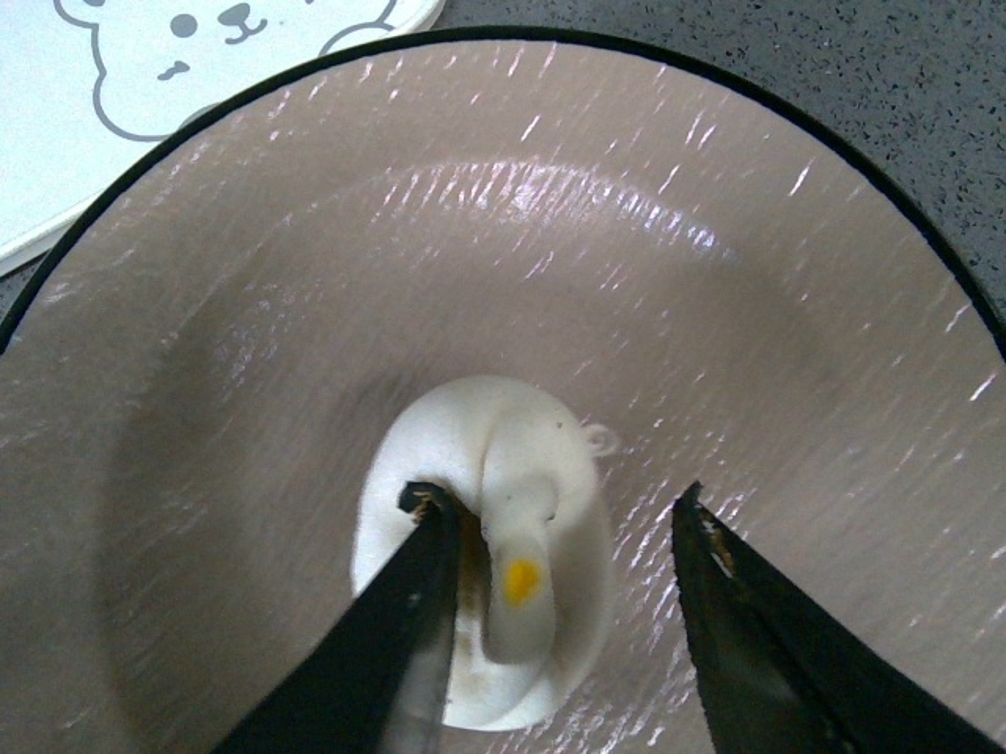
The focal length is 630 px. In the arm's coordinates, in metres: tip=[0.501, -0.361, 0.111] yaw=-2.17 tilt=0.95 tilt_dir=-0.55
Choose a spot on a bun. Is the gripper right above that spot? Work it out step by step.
Bun: pixel (535, 520)
Where the gripper would land: (556, 518)
Offset right in the image ≈ -0.003 m
Offset up in the image ≈ -0.002 m
Image right, in the arm's axes = (cos(yaw), sin(yaw)) = (cos(-2.17), sin(-2.17)) = (-0.564, -0.826)
Image up, in the arm's axes = (-sin(yaw), cos(yaw)) = (0.826, -0.564)
Move = offset right × image right + offset up × image up = -0.003 × (-0.564, -0.826) + (-0.002) × (0.826, -0.564) = (0.000, 0.004) m
Target = tip + move = (0.501, -0.361) + (0.000, 0.004) = (0.501, -0.357) m
Length of the move = √(0.000² + 0.004²) = 0.004 m
Lined up (within 0.02 m)? 0.004 < 0.02, so yes
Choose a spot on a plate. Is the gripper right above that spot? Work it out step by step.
Plate: pixel (629, 267)
Where the gripper would land: (556, 518)
Offset right in the image ≈ 0.019 m
Offset up in the image ≈ 0.061 m
Image right, in the arm's axes = (cos(yaw), sin(yaw)) = (cos(-2.17), sin(-2.17)) = (-0.564, -0.826)
Image up, in the arm's axes = (-sin(yaw), cos(yaw)) = (0.826, -0.564)
Move = offset right × image right + offset up × image up = 0.019 × (-0.564, -0.826) + 0.061 × (0.826, -0.564) = (0.040, -0.050) m
Target = tip + move = (0.501, -0.361) + (0.040, -0.050) = (0.541, -0.411) m
Length of the move = √(0.040² + (-0.050)²) = 0.064 m
Lined up (within 0.02 m)? 0.064 ≥ 0.02, so no
